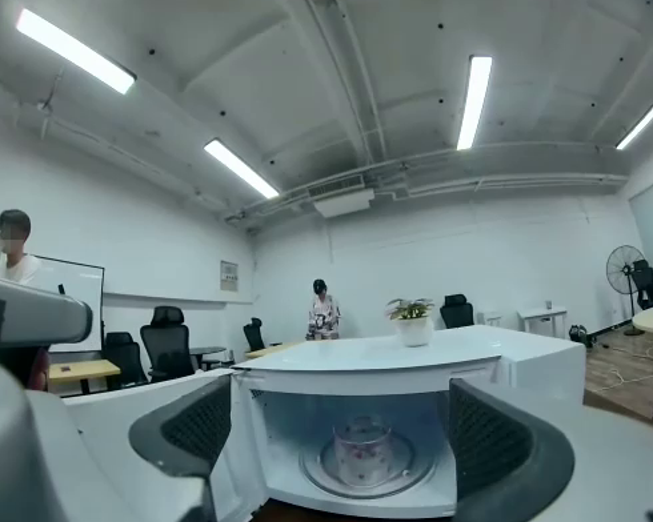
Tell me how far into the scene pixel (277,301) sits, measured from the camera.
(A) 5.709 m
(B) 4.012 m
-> B
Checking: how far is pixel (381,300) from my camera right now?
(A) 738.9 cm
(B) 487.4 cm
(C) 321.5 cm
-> C
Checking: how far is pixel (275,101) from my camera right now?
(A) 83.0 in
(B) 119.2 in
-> A
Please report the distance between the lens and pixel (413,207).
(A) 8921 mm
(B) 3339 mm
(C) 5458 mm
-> B
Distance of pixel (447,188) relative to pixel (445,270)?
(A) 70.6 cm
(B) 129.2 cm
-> B
